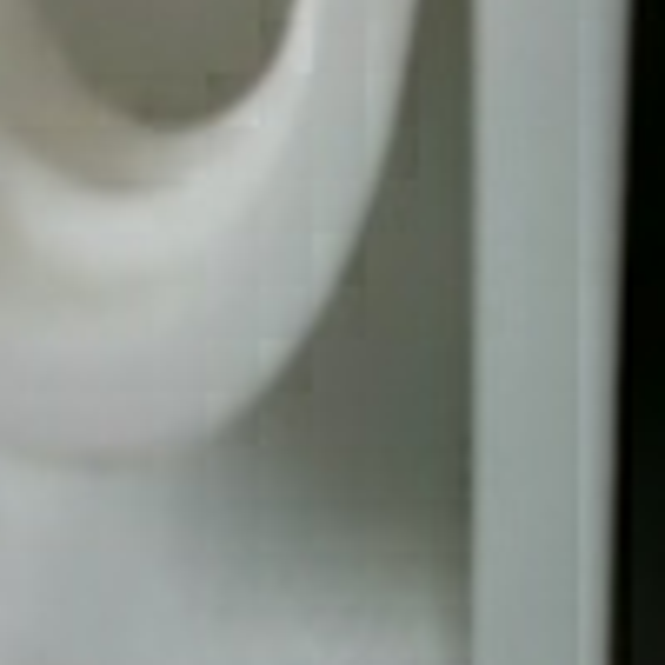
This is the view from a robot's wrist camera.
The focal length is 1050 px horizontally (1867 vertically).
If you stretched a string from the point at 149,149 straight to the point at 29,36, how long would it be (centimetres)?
Approx. 0.9 centimeters
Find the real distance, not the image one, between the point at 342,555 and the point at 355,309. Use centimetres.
Approx. 1.2 centimeters
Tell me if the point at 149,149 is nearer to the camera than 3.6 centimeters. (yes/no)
No
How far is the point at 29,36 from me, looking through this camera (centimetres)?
Approx. 7.5 centimeters
